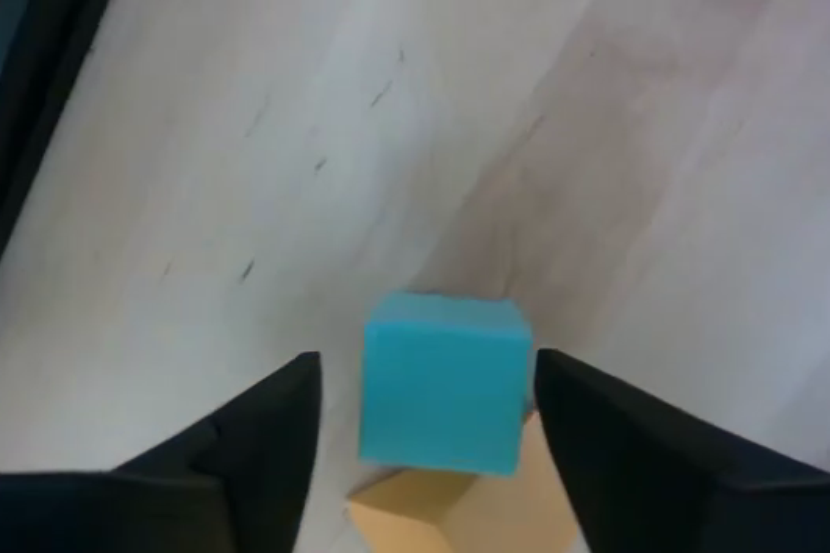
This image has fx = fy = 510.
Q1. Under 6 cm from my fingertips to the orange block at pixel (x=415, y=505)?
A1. Yes.

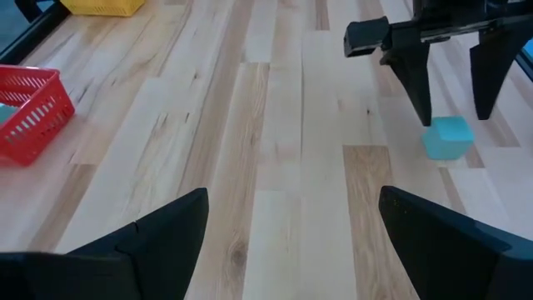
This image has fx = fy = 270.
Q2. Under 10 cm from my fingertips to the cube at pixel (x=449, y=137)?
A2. No.

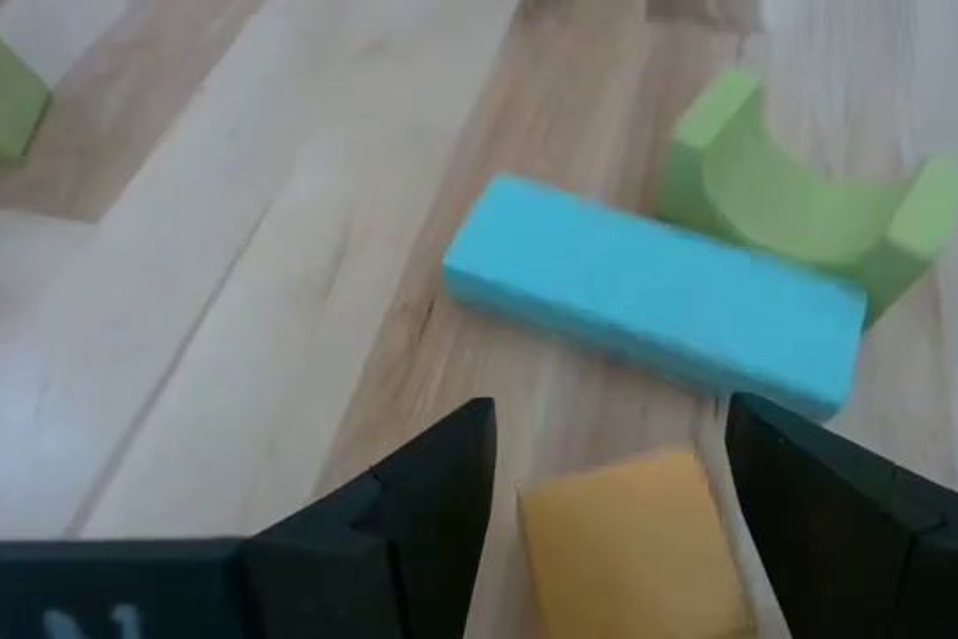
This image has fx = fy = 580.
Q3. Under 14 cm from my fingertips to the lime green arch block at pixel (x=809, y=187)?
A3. Yes.

